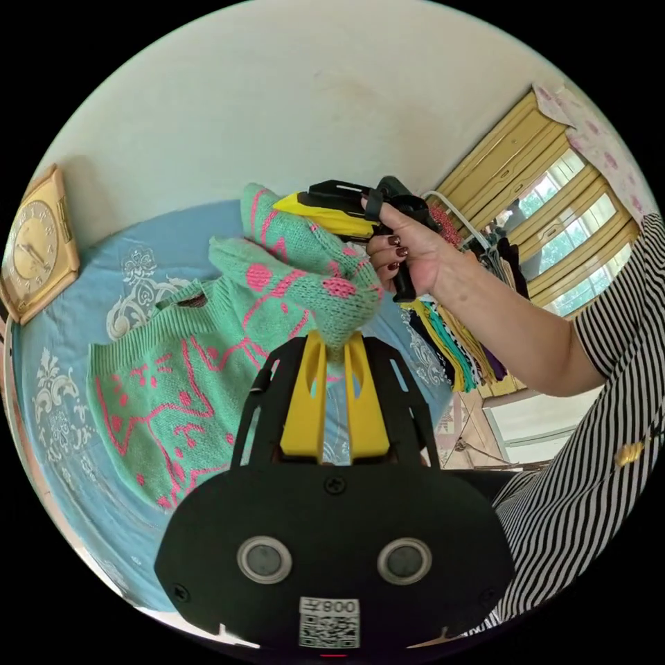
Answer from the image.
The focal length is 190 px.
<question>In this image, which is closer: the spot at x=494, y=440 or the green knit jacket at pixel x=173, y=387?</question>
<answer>the green knit jacket at pixel x=173, y=387</answer>
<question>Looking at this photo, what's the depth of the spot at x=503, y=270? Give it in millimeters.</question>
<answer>About 615 mm.</answer>
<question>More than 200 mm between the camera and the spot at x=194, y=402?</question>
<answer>Yes</answer>
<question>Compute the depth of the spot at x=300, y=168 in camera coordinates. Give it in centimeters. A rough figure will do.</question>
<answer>Estimated at 58 cm.</answer>
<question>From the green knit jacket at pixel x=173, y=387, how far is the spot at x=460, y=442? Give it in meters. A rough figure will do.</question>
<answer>About 2.03 m apart.</answer>
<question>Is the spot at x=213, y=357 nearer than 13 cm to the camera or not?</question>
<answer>No</answer>
